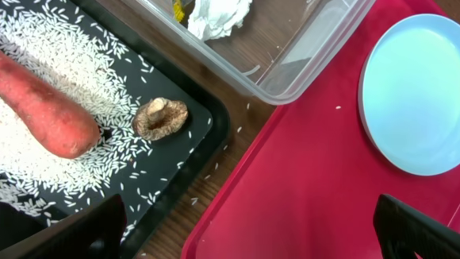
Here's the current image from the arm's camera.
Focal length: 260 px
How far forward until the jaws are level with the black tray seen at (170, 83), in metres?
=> approximately 0.160 metres
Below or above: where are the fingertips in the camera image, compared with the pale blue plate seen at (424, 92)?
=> below
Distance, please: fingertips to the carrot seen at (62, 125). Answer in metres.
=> approximately 0.168 metres
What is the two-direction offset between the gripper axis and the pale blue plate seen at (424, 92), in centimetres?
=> 21.4 centimetres right / 4.0 centimetres down
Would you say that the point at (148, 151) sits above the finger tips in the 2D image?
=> yes
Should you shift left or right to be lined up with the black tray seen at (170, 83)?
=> left
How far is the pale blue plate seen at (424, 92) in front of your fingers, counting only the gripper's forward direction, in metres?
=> approximately 0.226 metres
